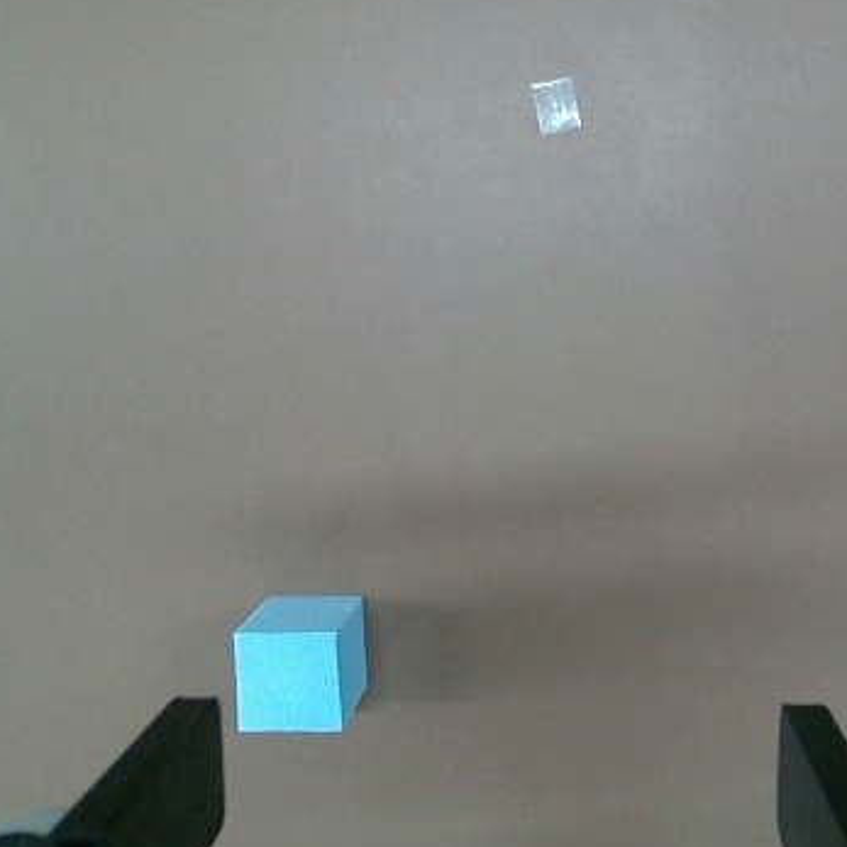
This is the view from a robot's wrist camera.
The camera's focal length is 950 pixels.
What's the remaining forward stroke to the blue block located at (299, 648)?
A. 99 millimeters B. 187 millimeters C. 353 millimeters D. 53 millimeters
C. 353 millimeters
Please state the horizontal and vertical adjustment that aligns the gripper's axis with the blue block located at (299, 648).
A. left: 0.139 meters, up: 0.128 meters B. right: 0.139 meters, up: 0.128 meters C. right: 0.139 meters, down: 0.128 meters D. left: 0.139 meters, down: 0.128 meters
D. left: 0.139 meters, down: 0.128 meters
